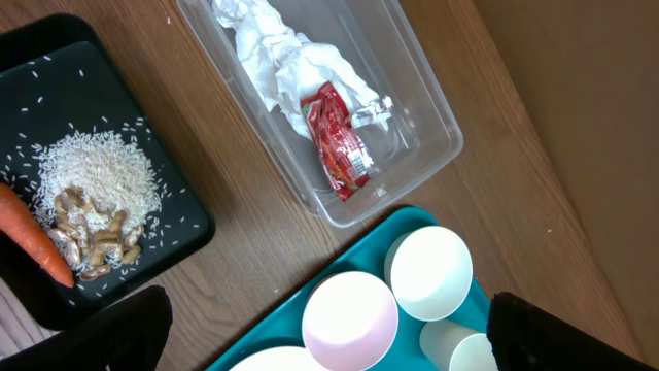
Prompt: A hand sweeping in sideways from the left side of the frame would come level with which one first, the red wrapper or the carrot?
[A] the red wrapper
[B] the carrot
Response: B

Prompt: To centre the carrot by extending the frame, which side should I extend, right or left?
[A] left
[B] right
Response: A

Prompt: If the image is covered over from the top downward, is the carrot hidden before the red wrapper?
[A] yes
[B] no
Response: B

